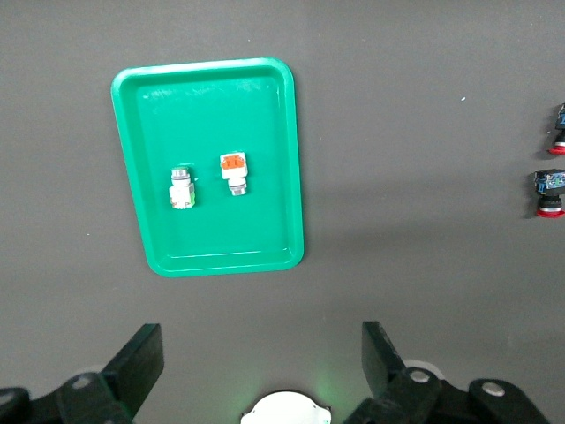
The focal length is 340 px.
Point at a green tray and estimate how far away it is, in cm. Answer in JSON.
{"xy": [189, 114], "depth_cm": 52.5}
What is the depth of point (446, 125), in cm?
53.5
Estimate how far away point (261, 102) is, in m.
0.520
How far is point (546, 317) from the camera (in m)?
0.646
